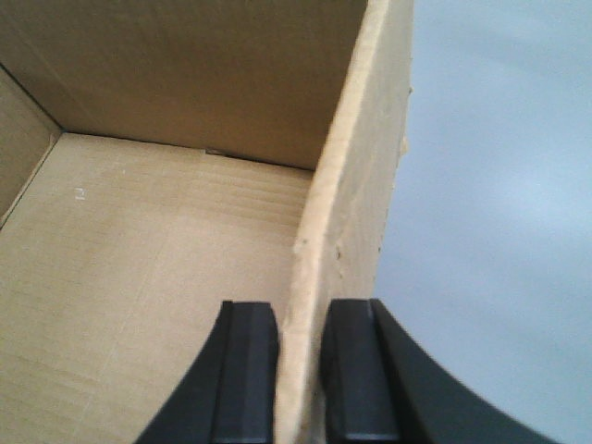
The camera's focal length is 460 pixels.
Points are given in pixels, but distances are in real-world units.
Distance from the spot at 338,251 to the spot at 43,393? Tell me briefly.
Close to 274 mm.

Judging from the image, how far is the spot at 183,53 from the spot at 315,206? Tell me briefly.
Close to 199 mm.

i need the depth for the spot at 338,251
Answer in a sentence.
It's about 106 mm away.

Need to know the nearer one: the spot at 221,41 or the spot at 43,393. Tell me briefly.
the spot at 221,41

Checking: how far is the spot at 183,53 from my camera right now? Tell me briefly.
Looks like 262 mm.

depth of the spot at 315,206
Tell me briefly.
96 mm.

Is the spot at 114,325 less than 200 mm away from where the picture was taken?
no

Estimate the camera's range to the spot at 272,302. Tell me briefly.
Estimated at 321 mm.

